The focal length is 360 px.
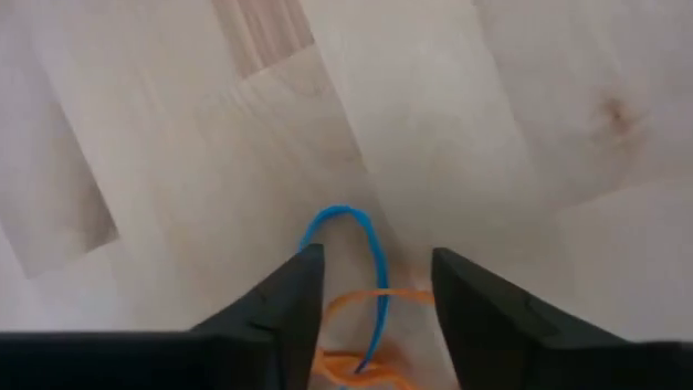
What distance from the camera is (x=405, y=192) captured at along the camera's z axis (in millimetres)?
113

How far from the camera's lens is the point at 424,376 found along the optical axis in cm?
11.8

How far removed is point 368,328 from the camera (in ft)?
0.393

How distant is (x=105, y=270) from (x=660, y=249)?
0.186m

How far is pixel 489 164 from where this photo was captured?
10.8 cm

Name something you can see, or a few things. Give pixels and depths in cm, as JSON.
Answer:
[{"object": "table", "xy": [491, 128], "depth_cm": 10.7}]

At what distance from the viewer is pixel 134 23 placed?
0.121 meters

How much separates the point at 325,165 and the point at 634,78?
3.65 inches

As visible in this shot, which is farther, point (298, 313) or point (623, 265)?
point (623, 265)

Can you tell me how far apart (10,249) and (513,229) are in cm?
18.6

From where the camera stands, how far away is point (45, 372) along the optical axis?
3.5 cm

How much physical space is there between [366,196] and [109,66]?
0.100m

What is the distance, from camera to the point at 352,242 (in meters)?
0.118

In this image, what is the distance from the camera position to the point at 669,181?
3.98 inches

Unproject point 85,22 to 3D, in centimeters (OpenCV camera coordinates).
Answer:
(-9.0, -6.0, 12.3)

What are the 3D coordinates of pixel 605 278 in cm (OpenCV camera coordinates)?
(7.8, 2.5, 10.7)

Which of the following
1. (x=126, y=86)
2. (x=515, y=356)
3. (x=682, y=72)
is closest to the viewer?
(x=515, y=356)

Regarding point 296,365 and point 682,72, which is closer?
point 296,365
